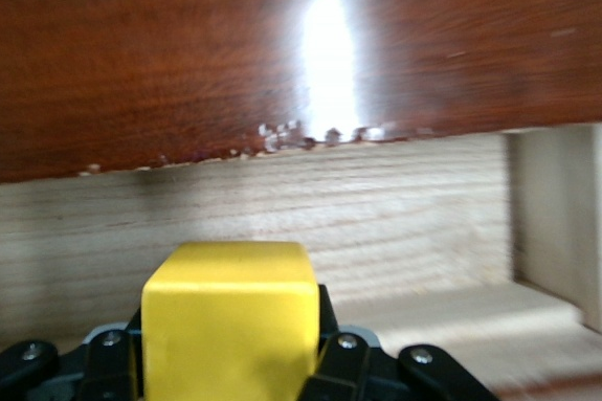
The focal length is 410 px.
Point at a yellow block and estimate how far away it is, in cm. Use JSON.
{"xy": [230, 308], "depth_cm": 11.4}
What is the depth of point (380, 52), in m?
0.136
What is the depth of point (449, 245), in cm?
23.4
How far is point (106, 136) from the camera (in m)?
0.126
